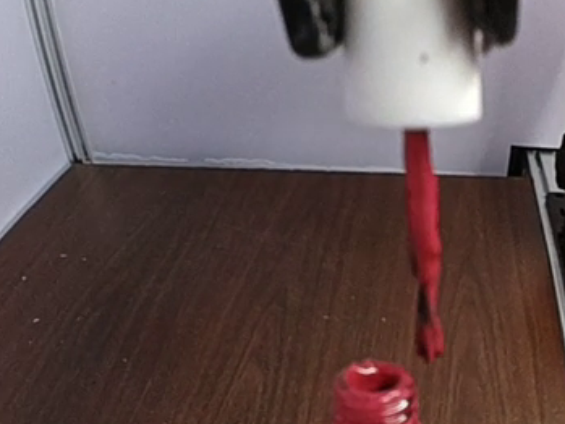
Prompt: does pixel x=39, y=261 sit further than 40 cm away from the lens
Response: Yes

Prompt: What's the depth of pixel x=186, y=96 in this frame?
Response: Approximately 79.9 cm

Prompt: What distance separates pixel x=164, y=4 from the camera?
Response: Approximately 72.6 cm

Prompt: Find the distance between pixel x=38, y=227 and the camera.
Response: Approximately 71.9 cm

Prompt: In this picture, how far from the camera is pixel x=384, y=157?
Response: Approximately 76.2 cm

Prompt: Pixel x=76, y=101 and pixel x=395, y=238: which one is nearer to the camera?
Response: Pixel x=395, y=238

